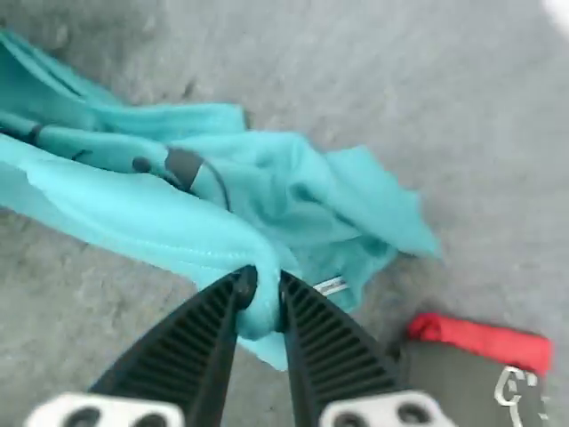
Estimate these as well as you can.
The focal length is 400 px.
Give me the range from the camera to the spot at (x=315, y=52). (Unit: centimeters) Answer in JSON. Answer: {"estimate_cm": 29.0}
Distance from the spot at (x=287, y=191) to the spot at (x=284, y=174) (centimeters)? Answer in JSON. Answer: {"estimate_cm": 1.1}
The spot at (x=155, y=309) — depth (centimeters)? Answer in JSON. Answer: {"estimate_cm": 26.5}
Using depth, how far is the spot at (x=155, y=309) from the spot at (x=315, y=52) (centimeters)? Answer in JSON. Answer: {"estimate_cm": 21.1}
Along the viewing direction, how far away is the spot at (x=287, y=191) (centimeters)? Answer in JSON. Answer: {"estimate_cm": 26.1}
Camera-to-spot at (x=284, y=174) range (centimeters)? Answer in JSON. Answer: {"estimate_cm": 26.3}
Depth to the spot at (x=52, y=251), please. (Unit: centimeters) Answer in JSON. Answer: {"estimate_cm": 24.7}
